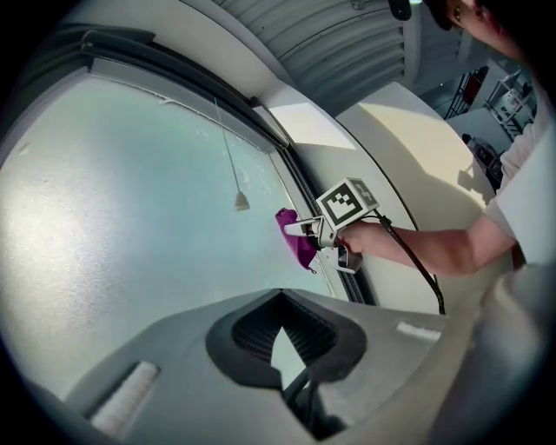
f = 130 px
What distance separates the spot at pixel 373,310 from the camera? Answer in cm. 6
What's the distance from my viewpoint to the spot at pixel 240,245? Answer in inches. 9
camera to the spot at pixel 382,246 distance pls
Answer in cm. 19
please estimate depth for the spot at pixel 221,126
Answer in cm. 39
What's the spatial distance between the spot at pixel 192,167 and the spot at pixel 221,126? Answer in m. 0.30
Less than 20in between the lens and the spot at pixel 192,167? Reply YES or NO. YES.
